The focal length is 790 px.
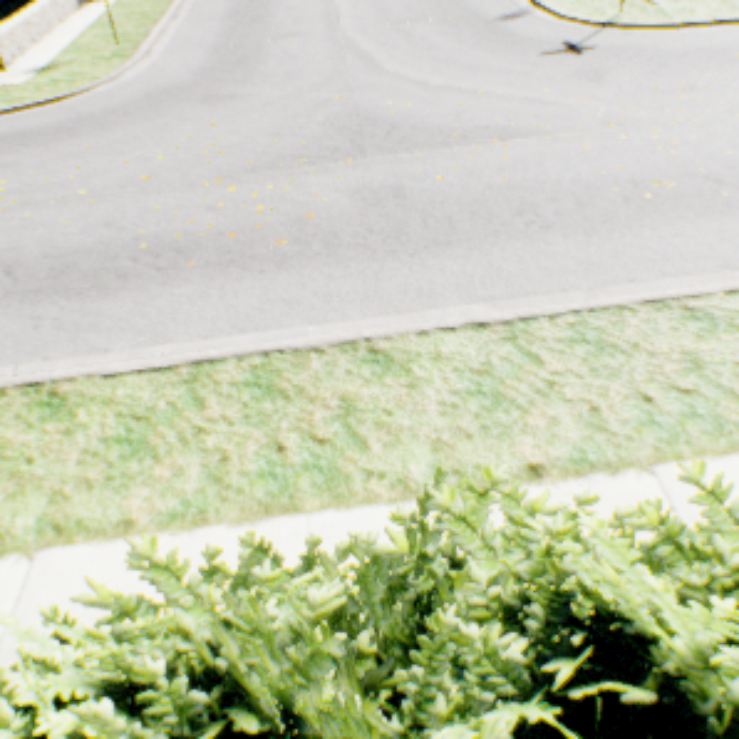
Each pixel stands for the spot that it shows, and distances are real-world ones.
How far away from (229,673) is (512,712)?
1133mm

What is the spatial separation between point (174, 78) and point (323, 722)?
1471 cm

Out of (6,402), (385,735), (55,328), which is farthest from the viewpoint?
(55,328)

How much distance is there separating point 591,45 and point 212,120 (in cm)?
694

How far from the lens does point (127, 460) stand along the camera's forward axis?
5852 mm

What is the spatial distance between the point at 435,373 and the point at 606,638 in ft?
11.1

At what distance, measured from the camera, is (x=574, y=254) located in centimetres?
782

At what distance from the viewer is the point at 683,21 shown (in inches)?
564

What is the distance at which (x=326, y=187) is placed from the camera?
987 centimetres

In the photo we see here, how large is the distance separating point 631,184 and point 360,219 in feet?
10.3

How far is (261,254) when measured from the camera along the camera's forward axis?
28.1ft

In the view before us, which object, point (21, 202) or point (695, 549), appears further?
point (21, 202)

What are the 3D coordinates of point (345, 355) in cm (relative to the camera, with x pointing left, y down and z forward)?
(19, -14, 662)

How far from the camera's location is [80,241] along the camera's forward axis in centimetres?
932

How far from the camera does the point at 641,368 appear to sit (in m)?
6.04

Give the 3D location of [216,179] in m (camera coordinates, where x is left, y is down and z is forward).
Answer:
(2.03, -2.57, 10.45)

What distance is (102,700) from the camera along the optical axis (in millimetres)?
2960

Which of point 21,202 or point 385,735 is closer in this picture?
point 385,735

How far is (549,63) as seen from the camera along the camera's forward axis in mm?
13274

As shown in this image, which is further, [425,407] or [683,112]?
[683,112]

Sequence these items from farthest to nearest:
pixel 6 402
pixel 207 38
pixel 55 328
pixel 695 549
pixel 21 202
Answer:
pixel 207 38 > pixel 21 202 > pixel 55 328 > pixel 6 402 > pixel 695 549

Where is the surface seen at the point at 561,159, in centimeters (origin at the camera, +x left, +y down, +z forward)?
(-243, -267, 977)

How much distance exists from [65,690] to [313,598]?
0.96m
